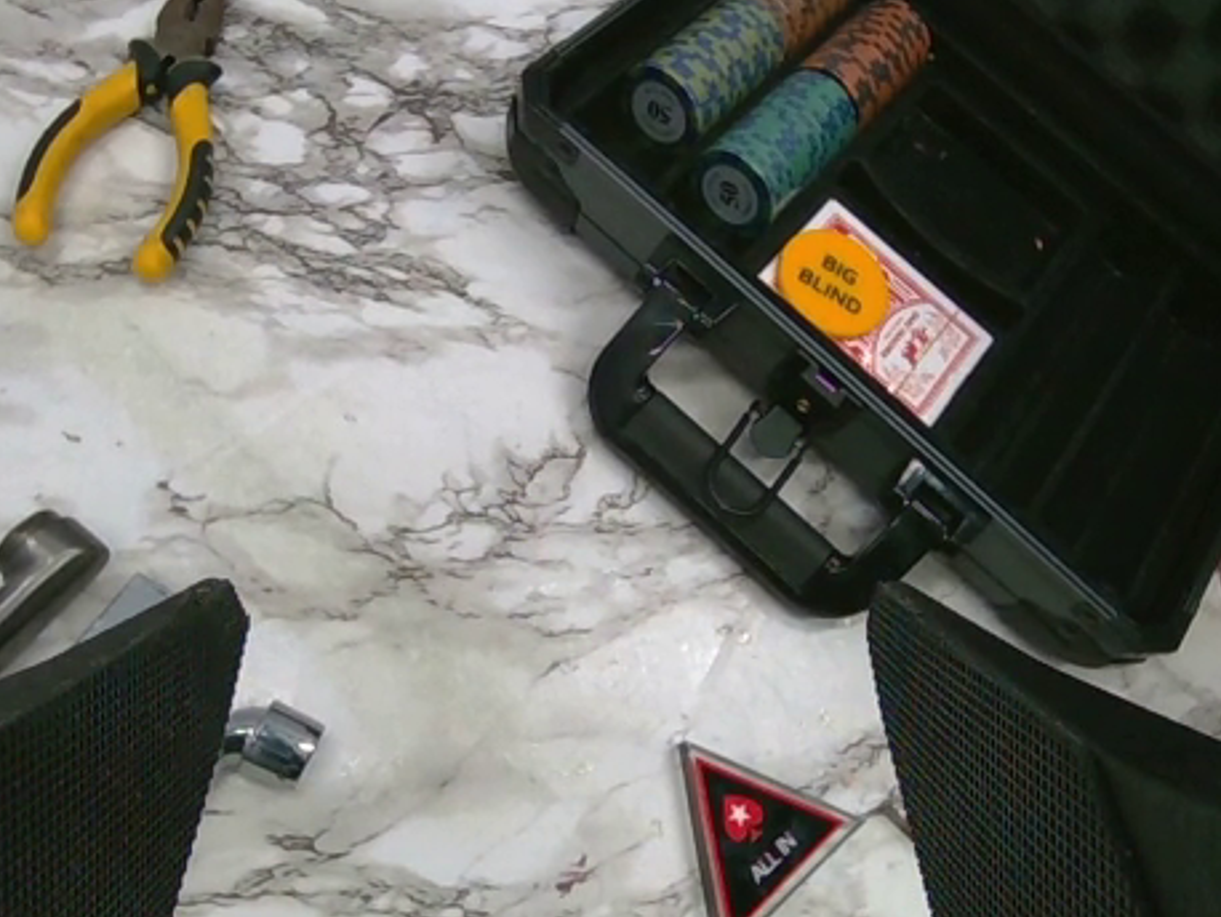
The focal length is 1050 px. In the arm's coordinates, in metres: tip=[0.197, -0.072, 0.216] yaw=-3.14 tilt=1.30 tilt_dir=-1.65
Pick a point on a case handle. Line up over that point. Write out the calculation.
Case handle: at (779, 545)
Where the gripper would land: (393, 781)
Offset right in the picture ≈ 0.130 m
Offset up in the picture ≈ 0.086 m
Picture right, in the arm's axes = (cos(yaw), sin(yaw)) = (cos(-3.14), sin(-3.14)) = (-1.000, -0.002)
Picture up, in the arm's axes = (-sin(yaw), cos(yaw)) = (0.002, -1.000)
Move = offset right · picture right + offset up · picture up = 0.130 · (-1.000, -0.002) + 0.086 · (0.002, -1.000) = (-0.130, -0.086) m
New position = tip + move = (0.197, -0.072) + (-0.130, -0.086) = (0.067, -0.158) m
Distance to move = √((-0.130)² + (-0.086)²) = 0.156 m
Lined up before the move (within 0.02 m)? 0.156 ≥ 0.02, so no
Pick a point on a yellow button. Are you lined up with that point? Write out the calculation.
Yellow button: at (833, 278)
Where the gripper would land: (393, 781)
Offset right in the picture ≈ 0.155 m
Offset up in the picture ≈ 0.196 m
Picture right, in the arm's axes = (cos(yaw), sin(yaw)) = (cos(-3.14), sin(-3.14)) = (-1.000, -0.002)
Picture up, in the arm's axes = (-sin(yaw), cos(yaw)) = (0.002, -1.000)
Move = offset right · picture right + offset up · picture up = 0.155 · (-1.000, -0.002) + 0.196 · (0.002, -1.000) = (-0.155, -0.196) m
New position = tip + move = (0.197, -0.072) + (-0.155, -0.196) = (0.042, -0.268) m
Distance to move = √((-0.155)² + (-0.196)²) = 0.250 m
Lined up (within 0.02 m)? 0.250 ≥ 0.02, so no
